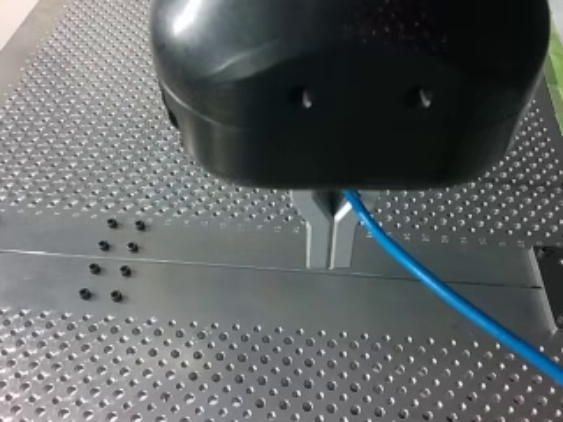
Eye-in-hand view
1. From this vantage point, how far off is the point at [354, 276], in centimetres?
53.6 centimetres
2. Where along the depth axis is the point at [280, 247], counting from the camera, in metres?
0.560 metres
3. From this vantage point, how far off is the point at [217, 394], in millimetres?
451 millimetres
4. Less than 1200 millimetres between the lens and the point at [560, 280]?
yes
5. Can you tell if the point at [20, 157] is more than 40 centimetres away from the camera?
yes
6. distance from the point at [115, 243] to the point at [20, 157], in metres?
0.190 metres
